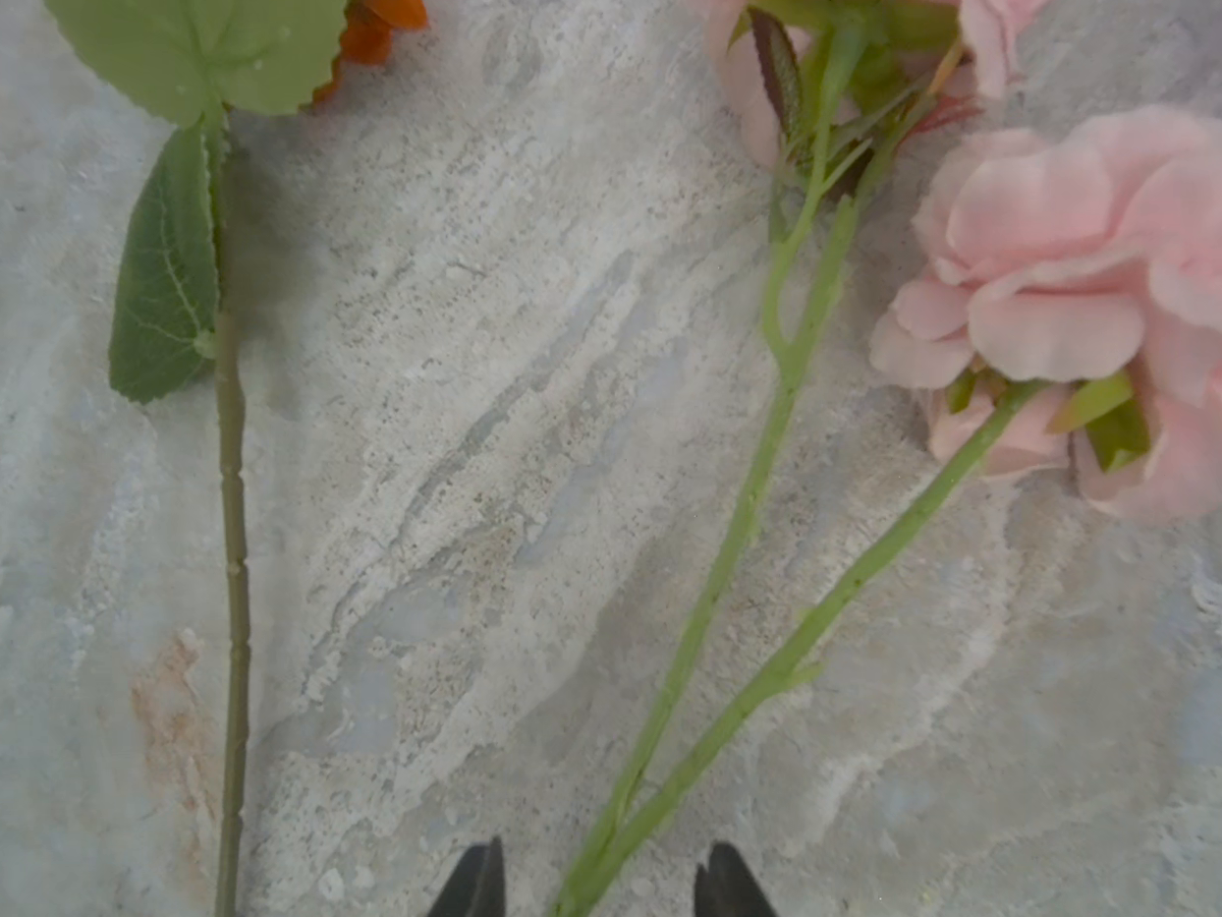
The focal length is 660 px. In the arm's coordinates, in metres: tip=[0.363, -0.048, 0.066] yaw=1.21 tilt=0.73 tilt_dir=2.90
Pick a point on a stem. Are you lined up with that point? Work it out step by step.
Stem: pixel (782, 672)
Going straight down, the gripper lands at: (619, 815)
Offset right in the image ≈ 0.037 m
Offset up in the image ≈ 0.029 m
Image right, in the arm's axes = (cos(yaw), sin(yaw)) = (cos(1.21), sin(1.21)) = (0.353, 0.936)
Image up, in the arm's axes = (-sin(yaw), cos(yaw)) = (-0.936, 0.353)
Move = offset right × image right + offset up × image up = 0.037 × (0.353, 0.936) + 0.029 × (-0.936, 0.353) = (-0.014, 0.045) m
New position = tip + move = (0.363, -0.048) + (-0.014, 0.045) = (0.349, -0.003) m
Distance to move = √((-0.014)² + 0.045²) = 0.047 m
Lined up (within 0.02 m)? 0.047 ≥ 0.02, so no
